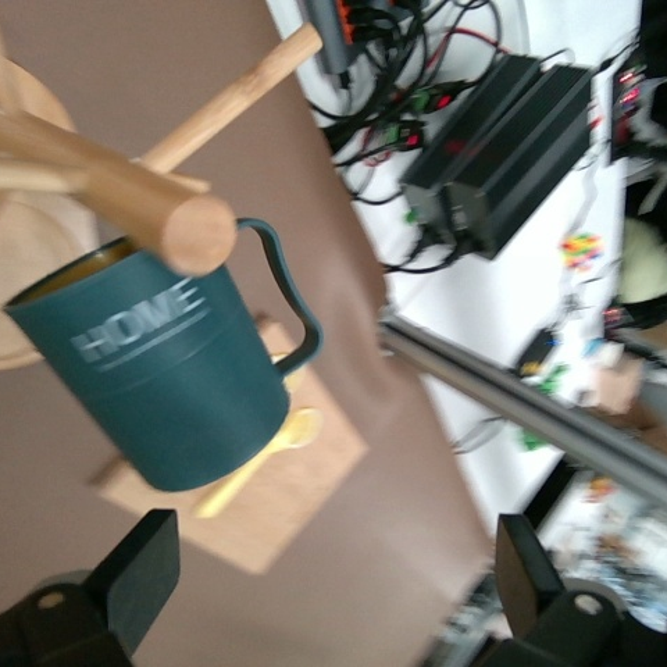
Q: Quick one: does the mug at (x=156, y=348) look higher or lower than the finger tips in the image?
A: Higher
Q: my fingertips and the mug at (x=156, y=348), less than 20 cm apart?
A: Yep
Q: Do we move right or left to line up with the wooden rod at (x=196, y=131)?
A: Left
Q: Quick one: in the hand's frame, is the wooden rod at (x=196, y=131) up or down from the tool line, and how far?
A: 13.1 cm up
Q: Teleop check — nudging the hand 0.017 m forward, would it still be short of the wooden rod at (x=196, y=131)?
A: Yep
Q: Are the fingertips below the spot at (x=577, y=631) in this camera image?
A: Nope
